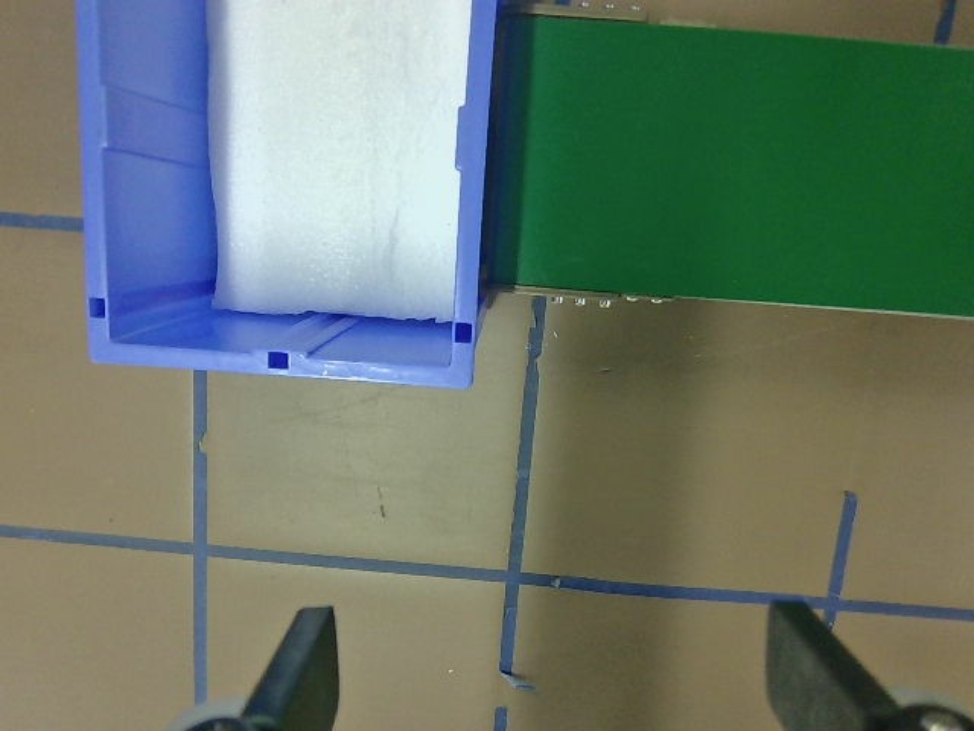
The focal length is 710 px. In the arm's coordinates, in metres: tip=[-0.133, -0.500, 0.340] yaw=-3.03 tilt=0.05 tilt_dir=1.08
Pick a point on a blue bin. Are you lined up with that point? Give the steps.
Blue bin: at (149, 224)
Spot straight below the gripper: (525, 373)
Offset right in the picture: about -0.210 m
Offset up in the picture: about 0.105 m
Picture right, in the arm's axes = (cos(yaw), sin(yaw)) = (cos(-3.03), sin(-3.03)) = (-0.994, -0.111)
Picture up, in the arm's axes = (-sin(yaw), cos(yaw)) = (0.111, -0.994)
Move = offset right * picture right + offset up * picture up = -0.210 * (-0.994, -0.111) + 0.105 * (0.111, -0.994) = (0.220, -0.081) m
Goal = tip + move = (-0.133, -0.500) + (0.220, -0.081) = (0.087, -0.581) m
Distance to move = sqrt(0.220^2 + (-0.081)^2) = 0.234 m
Lined up (within 0.02 m)? 0.234 >= 0.02, so no
